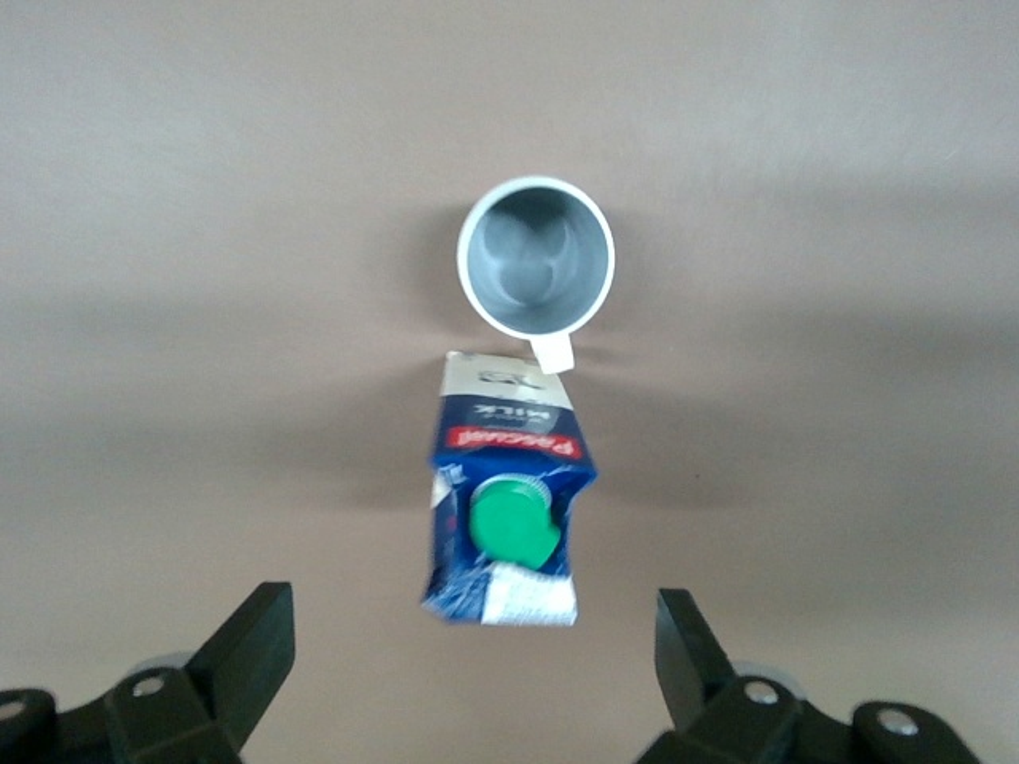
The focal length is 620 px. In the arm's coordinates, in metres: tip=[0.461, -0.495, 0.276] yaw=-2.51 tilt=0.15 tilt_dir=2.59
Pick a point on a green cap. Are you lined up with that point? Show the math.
Green cap: pixel (515, 529)
Where the gripper would land: (476, 493)
Offset right in the picture: about 0.015 m
Offset up in the picture: about -0.013 m
Picture right, in the arm's axes = (cos(yaw), sin(yaw)) = (cos(-2.51), sin(-2.51)) = (-0.807, -0.590)
Picture up, in the arm's axes = (-sin(yaw), cos(yaw)) = (0.590, -0.807)
Move = offset right * picture right + offset up * picture up = 0.015 * (-0.807, -0.590) + (-0.013) * (0.590, -0.807) = (-0.020, 0.002) m
Goal = tip + move = (0.461, -0.495) + (-0.020, 0.002) = (0.441, -0.493) m
Length of the move = sqrt((-0.020)^2 + 0.002^2) = 0.02010 m
Lined up (within 0.02 m)? 0.02010 >= 0.02, so no
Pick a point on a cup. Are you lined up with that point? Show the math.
Cup: pixel (535, 250)
Where the gripper would land: (476, 493)
Offset right in the picture: about 0.040 m
Offset up in the picture: about 0.094 m
Picture right, in the arm's axes = (cos(yaw), sin(yaw)) = (cos(-2.51), sin(-2.51)) = (-0.807, -0.590)
Picture up, in the arm's axes = (-sin(yaw), cos(yaw)) = (0.590, -0.807)
Move = offset right * picture right + offset up * picture up = 0.040 * (-0.807, -0.590) + 0.094 * (0.590, -0.807) = (0.023, -0.099) m
Goal = tip + move = (0.461, -0.495) + (0.023, -0.099) = (0.484, -0.594) m
Length of the move = sqrt(0.023^2 + (-0.099)^2) = 0.102 m
Lined up (within 0.02 m)? 0.102 >= 0.02, so no
